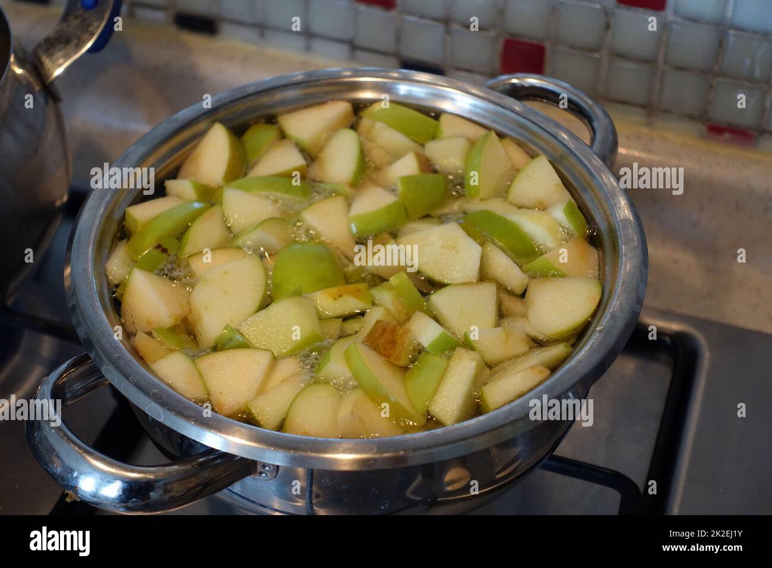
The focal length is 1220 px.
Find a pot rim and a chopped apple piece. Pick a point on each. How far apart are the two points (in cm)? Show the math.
Pot rim: at (389, 447), depth: about 48.3 cm
Chopped apple piece: at (465, 307), depth: about 57.3 cm
Offset across the image: about 6.5 cm
Depth offset = 57.3 - 48.3 = 9.0 cm
Total distance = sqrt(offset across the image^2 + depth offset^2) = sqrt(6.5^2 + 9.0^2) = 11.1 cm
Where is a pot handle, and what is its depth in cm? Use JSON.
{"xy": [111, 472], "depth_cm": 49.3}
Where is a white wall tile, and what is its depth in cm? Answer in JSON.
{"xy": [635, 34], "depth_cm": 70.6}
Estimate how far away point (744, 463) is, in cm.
62.1
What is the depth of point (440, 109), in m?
0.650
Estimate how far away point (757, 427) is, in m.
0.636
